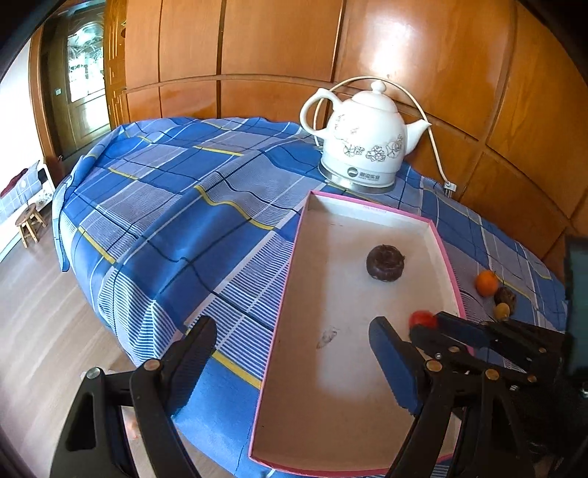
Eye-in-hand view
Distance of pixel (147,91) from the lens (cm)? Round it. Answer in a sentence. I'd estimate 67cm.
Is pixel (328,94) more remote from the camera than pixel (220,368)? yes
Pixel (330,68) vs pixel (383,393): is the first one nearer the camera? no
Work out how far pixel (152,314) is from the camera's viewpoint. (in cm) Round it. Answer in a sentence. The depth is 16cm.
